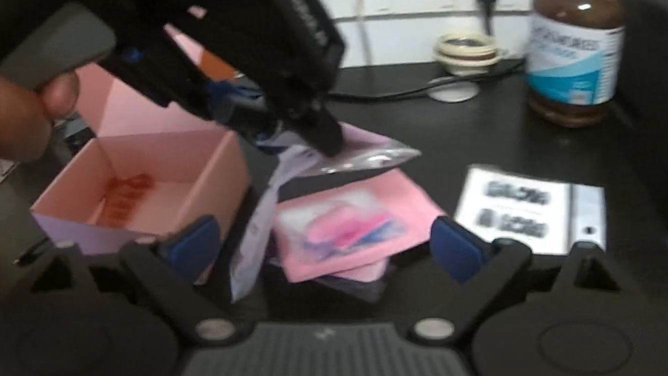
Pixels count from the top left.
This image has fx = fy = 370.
Query: Seen in the photo, is the pink packet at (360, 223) positioned left or right of the brown supplement jar?
A. right
B. left
Result: B.
Query: Down or up in the picture: which way must the pink packet go to end up at the brown supplement jar?
A. up
B. down
Result: A.
